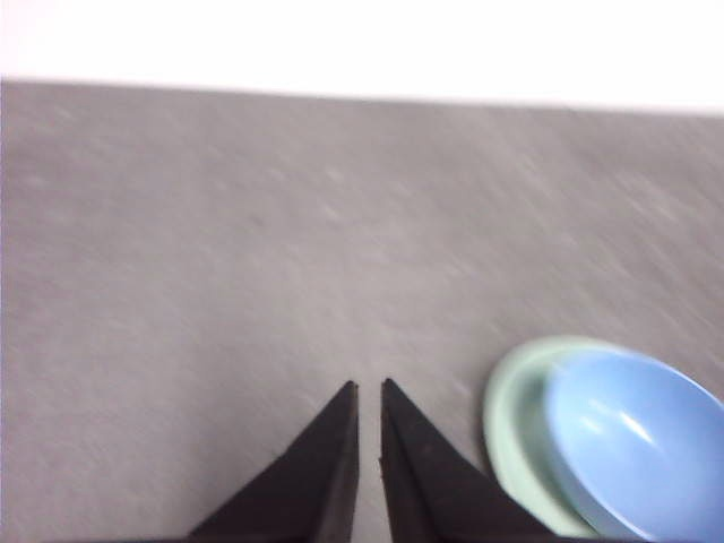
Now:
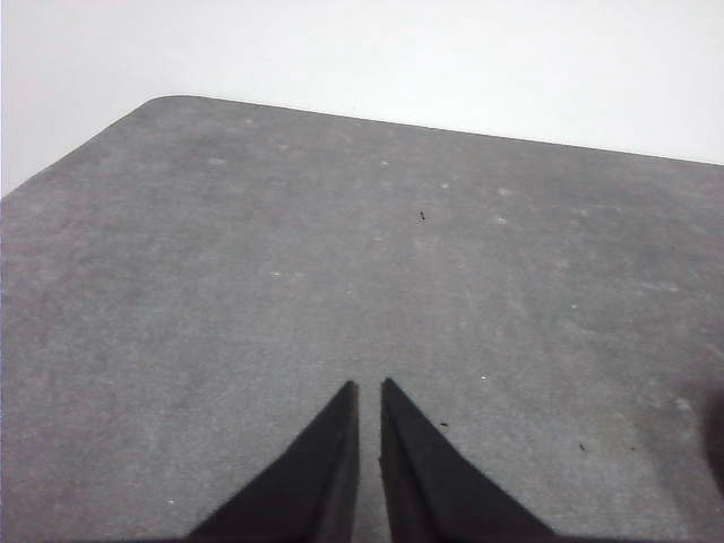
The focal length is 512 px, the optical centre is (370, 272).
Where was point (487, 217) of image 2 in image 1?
[319, 211]
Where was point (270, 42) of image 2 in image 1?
[72, 20]
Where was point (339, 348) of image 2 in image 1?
[185, 397]
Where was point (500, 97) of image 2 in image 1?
[330, 60]
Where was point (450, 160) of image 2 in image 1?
[286, 138]
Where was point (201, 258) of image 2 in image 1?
[39, 319]
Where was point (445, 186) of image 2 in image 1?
[280, 176]
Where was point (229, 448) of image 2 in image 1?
[96, 520]
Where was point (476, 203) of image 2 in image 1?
[310, 194]
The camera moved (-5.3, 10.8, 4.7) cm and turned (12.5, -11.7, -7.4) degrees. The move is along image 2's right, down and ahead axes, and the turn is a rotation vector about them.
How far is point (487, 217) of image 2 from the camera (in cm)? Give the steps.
In image 1: (319, 211)
Lens distortion: small
With the camera's turn undone = (319, 211) rotated by (-12.5, 11.7, 7.4) degrees = (425, 324)
Disparity in y = 324 - 217 = 107 px
Pixels from centre = 324 - 272 = 52 px
Depth = (focal length × move down - pixels from centre × move ahead) / disparity = (512 × 10.8 - 52 × 4.7) / 107 = (5529.6 - 244.4) / 107 = 5285.2 / 107 = 49.4 cm
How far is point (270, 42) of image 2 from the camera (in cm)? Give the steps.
In image 1: (72, 20)
Lens distortion: small
With the camera's turn undone = (72, 20) rotated by (-12.5, 11.7, 7.4) degrees = (238, 137)
Disparity in y = 137 - 42 = 95 px
Pixels from centre = 137 - 272 = -135 px
Depth = (focal length × move down - pixels from centre × move ahead) / disparity = (512 × 10.8 - (-135) × 4.7) / 95 = (5529.6 - (-634.5)) / 95 = 6164.1 / 95 = 64.9 cm
